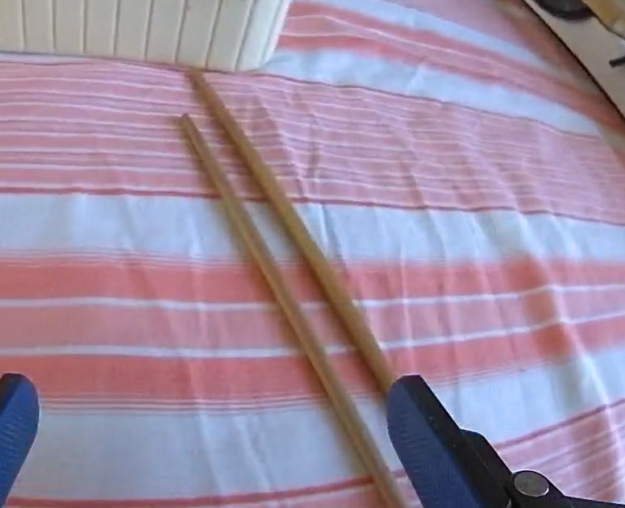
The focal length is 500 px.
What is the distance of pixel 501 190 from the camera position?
25.5 centimetres

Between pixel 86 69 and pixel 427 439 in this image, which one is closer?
pixel 427 439

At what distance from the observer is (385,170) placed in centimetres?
23.3

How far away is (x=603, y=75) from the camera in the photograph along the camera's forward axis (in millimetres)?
406

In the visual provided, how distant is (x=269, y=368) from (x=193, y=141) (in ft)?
0.321

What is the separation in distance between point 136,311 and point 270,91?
0.133 meters

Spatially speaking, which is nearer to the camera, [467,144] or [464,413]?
[464,413]

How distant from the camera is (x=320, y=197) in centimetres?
20.6

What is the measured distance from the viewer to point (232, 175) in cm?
19.6

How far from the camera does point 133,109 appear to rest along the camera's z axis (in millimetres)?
197

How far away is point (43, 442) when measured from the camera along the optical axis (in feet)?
0.387

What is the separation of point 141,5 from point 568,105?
34.4 centimetres

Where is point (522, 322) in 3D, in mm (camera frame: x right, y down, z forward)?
(97, 30, 213)

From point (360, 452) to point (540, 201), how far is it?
7.40 inches

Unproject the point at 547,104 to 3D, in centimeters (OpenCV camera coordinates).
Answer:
(18.8, -11.2, 34.8)

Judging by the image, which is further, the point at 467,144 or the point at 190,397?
the point at 467,144

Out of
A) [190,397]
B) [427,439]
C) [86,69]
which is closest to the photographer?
[427,439]

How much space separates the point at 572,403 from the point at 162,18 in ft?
0.828

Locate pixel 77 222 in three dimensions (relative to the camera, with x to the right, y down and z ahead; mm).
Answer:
(-81, -11, 159)

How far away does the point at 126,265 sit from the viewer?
0.517 ft

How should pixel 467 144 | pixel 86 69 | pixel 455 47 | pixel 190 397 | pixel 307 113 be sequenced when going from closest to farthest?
pixel 190 397 → pixel 86 69 → pixel 307 113 → pixel 467 144 → pixel 455 47

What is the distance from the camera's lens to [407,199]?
0.747 ft

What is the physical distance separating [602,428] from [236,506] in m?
0.170
